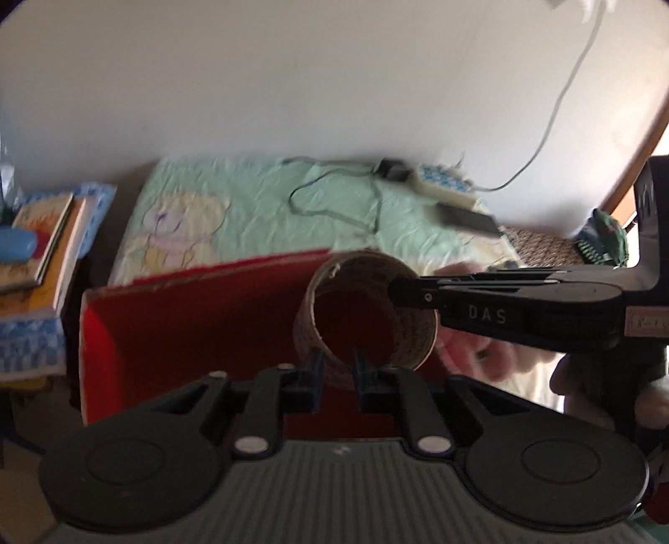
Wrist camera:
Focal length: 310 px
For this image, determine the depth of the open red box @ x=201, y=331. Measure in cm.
Maybe 30.6 cm.
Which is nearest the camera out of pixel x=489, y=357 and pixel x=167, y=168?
Going with pixel x=489, y=357.
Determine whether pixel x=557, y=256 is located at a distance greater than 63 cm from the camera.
yes
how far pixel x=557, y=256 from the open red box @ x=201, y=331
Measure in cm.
The distance is about 111.4 cm.
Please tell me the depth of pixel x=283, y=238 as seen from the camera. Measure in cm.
That's 46.9 cm.
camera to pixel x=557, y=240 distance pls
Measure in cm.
100.4 cm.
